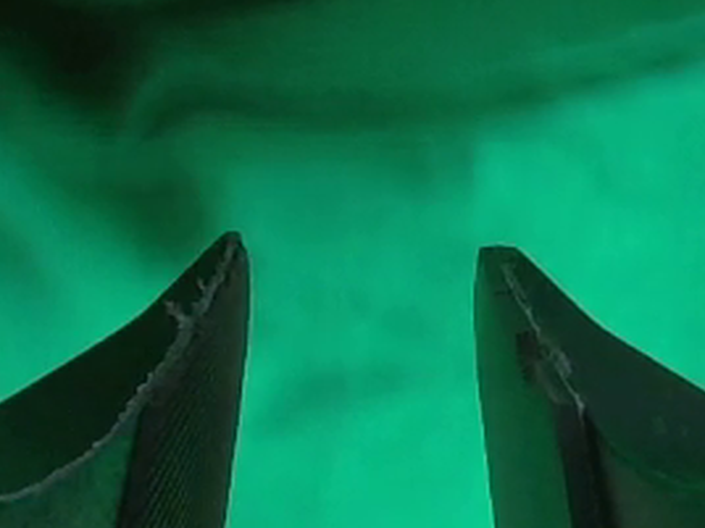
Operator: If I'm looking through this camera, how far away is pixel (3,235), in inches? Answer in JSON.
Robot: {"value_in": 6.1}
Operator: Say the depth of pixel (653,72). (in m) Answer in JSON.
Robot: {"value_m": 0.150}
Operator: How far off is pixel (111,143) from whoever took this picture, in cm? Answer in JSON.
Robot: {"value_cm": 14.1}
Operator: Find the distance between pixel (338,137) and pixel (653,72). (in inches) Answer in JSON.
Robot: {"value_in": 1.9}
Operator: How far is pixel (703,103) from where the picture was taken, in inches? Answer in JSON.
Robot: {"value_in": 6.9}
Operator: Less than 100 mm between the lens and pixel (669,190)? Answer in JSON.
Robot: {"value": false}
